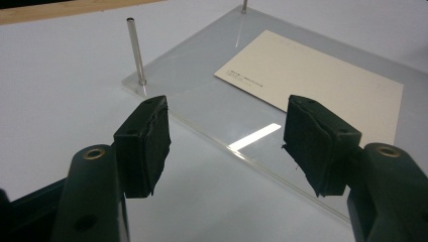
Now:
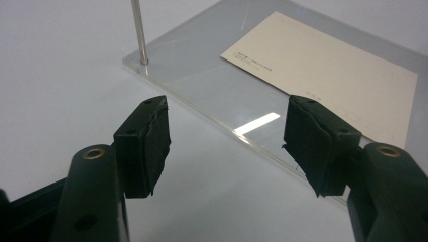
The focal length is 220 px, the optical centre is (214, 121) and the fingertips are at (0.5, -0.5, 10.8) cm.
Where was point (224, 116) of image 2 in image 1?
[218, 132]
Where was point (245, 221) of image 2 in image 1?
[242, 233]
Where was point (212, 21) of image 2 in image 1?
[206, 41]
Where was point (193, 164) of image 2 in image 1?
[189, 179]
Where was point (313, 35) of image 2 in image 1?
[302, 51]
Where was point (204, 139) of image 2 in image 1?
[199, 155]
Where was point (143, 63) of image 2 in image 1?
[141, 83]
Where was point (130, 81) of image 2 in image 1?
[129, 101]
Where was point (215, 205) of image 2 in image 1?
[211, 217]
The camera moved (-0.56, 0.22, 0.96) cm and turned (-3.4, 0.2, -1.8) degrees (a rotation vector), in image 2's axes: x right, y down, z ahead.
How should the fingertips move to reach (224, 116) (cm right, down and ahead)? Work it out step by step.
Match in image 1: (218, 132)
Lens distortion: small
Without the rotation = (218, 132) rotated by (3.4, -0.2, 1.8) degrees = (217, 119)
Parallax in x = 217 − 224 = -7 px, too small to triangulate
Estimated depth ≈ 18.6 cm
Right of the camera = (x − centre x) × depth ÷ focal length = (224 − 214) × 18.6 ÷ 220 = 0.8 cm
Down from the camera = (y − centre y) × depth ÷ focal length = (116 − 121) × 18.6 ÷ 220 = -0.4 cm
Offset = (right, down, depth) − fingertips = (0.8, -0.4, 18.6) − (0.5, -0.5, 10.8) = (0.3, 0.1, 7.8) cm
Is that point where the fingertips would close? no
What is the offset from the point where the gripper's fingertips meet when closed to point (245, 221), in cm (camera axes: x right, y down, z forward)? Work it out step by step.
Match in image 1: (242, 233)
Lens distortion: small
Without the rotation = (242, 233) rotated by (3.4, -0.2, 1.8) degrees = (237, 218)
Parallax in x = 237 − 245 = -8 px, too small to triangulate
Estimated depth ≈ 13.8 cm
Right of the camera = (x − centre x) × depth ÷ focal length = (245 − 214) × 13.8 ÷ 220 = 1.9 cm
Down from the camera = (y − centre y) × depth ÷ focal length = (221 − 121) × 13.8 ÷ 220 = 6.3 cm
Offset = (right, down, depth) − fingertips = (1.9, 6.3, 13.8) − (0.5, -0.5, 10.8) = (1.4, 6.8, 3.0) cm
Is that point where the fingertips would close? no
